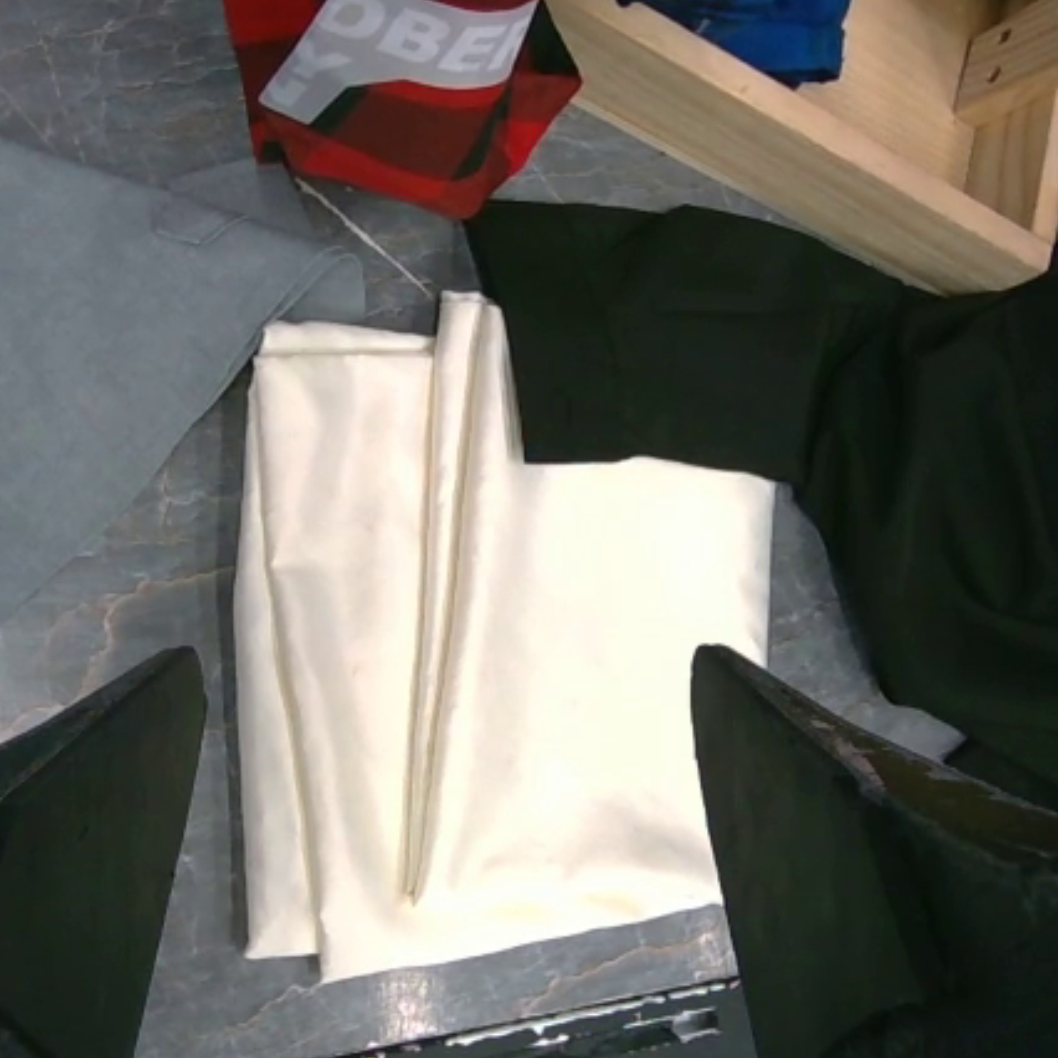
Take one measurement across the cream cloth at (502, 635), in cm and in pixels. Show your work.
Physical span ~ 23.8 cm
Opposite edges: (502, 324), (502, 947)
Apparent span = 947 - 324 = 623 px
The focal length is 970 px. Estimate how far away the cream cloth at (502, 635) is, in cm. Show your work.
Depth = focal length * physical span / apparent span = 970 * 23.8 / 623 = 37.1 cm
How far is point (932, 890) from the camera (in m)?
0.073
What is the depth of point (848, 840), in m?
0.088
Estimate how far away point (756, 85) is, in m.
0.394
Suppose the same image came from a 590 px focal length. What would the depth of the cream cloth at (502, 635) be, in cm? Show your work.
Depth = focal length * physical span / apparent span = 590 * 23.8 / 623 = 22.5 cm
